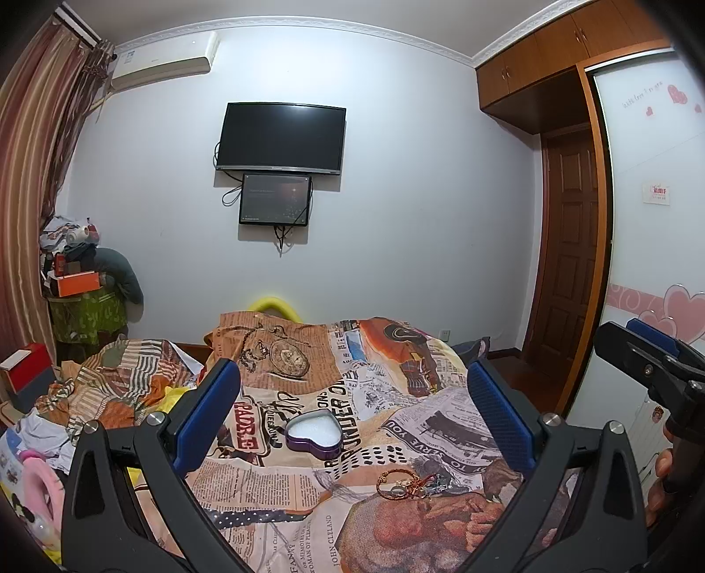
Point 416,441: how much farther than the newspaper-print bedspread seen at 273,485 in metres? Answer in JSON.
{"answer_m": 0.090}
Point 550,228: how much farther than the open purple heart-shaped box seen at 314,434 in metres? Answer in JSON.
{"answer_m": 1.346}
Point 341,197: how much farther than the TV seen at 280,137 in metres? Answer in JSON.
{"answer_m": 0.217}
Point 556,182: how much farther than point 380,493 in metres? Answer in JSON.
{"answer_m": 1.366}
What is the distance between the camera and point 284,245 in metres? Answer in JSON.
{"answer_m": 1.549}
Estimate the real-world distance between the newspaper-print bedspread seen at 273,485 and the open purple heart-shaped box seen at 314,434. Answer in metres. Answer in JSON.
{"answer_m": 0.126}
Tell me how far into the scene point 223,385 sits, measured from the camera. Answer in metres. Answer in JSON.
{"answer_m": 0.092}
